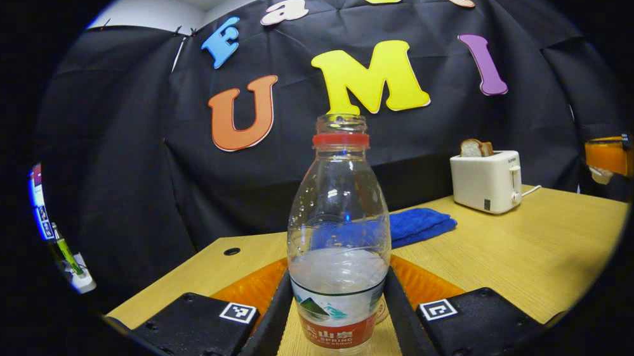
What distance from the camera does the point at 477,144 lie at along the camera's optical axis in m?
0.388

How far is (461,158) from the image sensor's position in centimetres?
42.8

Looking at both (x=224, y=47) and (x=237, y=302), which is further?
(x=224, y=47)

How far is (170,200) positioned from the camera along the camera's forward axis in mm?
677

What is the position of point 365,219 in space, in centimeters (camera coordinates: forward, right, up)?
(9.6, 2.4, -2.3)

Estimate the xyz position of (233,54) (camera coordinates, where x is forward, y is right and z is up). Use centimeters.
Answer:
(67.0, -37.9, 59.5)

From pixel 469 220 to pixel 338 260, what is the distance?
17.47 inches

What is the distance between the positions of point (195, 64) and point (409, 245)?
45.85 inches

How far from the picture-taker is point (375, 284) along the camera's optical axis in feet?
0.308

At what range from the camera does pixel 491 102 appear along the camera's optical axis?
464 mm

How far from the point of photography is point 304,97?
1.998ft

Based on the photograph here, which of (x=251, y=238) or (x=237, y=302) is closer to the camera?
(x=237, y=302)

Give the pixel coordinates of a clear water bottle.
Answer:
[339, 233]

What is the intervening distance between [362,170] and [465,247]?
32.8 centimetres

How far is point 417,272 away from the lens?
0.328ft

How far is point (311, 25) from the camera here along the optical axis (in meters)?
0.589

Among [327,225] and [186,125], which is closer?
[327,225]

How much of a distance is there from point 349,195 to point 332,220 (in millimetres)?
16
